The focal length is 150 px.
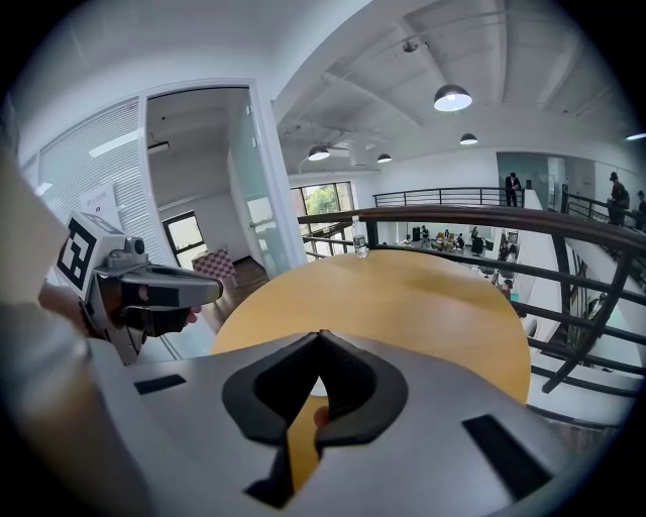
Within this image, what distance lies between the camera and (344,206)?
6.35 meters

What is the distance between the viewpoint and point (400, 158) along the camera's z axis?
16.911ft

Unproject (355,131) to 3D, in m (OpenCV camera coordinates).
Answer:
(1.116, -4.121, 4.204)

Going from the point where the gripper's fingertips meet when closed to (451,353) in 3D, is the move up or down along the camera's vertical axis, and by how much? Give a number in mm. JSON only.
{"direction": "down", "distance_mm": 156}

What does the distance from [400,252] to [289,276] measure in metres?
0.60

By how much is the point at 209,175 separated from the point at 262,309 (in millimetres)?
4154

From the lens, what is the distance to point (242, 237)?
159.23 inches

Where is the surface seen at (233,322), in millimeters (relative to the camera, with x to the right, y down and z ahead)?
(-339, 257, 510)

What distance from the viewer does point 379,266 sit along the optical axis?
68.0 cm

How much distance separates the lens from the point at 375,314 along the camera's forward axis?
41.3 cm

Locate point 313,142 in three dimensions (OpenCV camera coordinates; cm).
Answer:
(-28.3, -361.4, 424.3)

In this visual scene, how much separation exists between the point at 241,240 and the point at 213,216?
1014 millimetres

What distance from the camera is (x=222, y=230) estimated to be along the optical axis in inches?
144.74

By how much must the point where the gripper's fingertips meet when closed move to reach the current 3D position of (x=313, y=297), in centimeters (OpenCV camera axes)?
(-2.7, 10.7, 46.4)

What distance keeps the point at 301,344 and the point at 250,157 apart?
170.2cm

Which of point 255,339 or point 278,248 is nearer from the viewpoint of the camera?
point 255,339

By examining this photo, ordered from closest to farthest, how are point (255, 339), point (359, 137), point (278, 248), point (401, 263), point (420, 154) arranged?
point (255, 339) → point (401, 263) → point (278, 248) → point (359, 137) → point (420, 154)

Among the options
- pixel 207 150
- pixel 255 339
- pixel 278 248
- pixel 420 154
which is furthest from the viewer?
pixel 420 154

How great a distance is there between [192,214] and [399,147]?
743.8 centimetres

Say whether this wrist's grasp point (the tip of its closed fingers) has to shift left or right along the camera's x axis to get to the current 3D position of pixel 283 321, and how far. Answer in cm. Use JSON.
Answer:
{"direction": "left", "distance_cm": 12.2}

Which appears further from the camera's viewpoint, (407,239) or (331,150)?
(407,239)

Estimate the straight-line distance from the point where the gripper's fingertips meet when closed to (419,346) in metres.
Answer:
0.32

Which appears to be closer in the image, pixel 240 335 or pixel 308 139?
pixel 240 335

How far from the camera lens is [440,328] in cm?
29.9

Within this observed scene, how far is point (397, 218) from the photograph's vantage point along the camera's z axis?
0.75 meters

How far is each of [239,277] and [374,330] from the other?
3.40 meters

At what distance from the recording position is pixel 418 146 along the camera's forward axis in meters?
4.42
